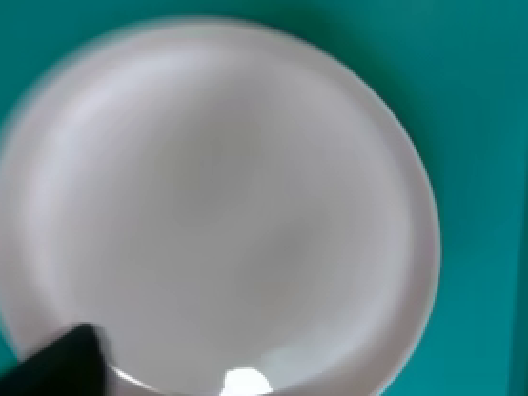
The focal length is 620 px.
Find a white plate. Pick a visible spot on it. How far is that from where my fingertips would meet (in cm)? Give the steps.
Where the fingertips would meet: at (320, 359), depth ≈ 9.5 cm
White plate: at (210, 212), depth ≈ 26.9 cm
Forward = object depth - fingertip depth = 26.9 - 9.5 = 17.4 cm
Right of the fingertips ≈ -4.9 cm
Down from the fingertips ≈ -0.2 cm
Total distance = sqrt(forward^2 + right^2 + down^2) = sqrt(17.4^2 + (-4.9)^2 + (-0.2)^2) = 18.1 cm
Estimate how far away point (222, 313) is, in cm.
27.6
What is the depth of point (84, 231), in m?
0.269
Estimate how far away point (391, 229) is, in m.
0.275
